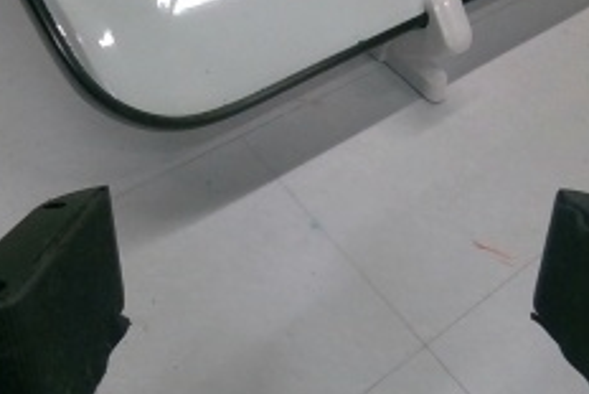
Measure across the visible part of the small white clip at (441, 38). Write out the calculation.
Physical size ≈ 3.1 cm
Edge pixels: (408, 80), (464, 11)
Apparent size = √((464 - 408)² + (80 - 11)²) = 89 px
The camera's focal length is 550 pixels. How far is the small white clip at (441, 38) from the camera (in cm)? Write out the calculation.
Distance from the camera = focal length × physical size / apparent size = 550 × 3.1 / 89 = 19.2 cm
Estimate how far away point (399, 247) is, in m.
0.17
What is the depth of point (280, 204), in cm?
17.8
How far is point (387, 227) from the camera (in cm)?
17.8
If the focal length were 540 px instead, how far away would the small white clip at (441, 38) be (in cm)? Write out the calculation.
Distance from the camera = focal length × physical size / apparent size = 540 × 3.1 / 89 = 18.8 cm
